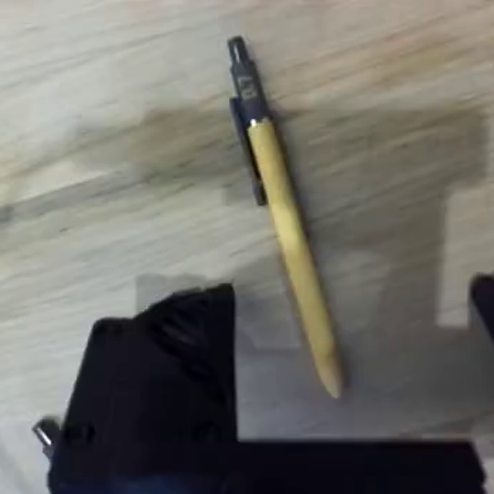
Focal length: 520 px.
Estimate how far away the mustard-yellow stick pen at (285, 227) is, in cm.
20.7
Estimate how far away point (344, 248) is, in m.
0.209
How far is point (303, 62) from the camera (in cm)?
20.3
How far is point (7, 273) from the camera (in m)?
0.219
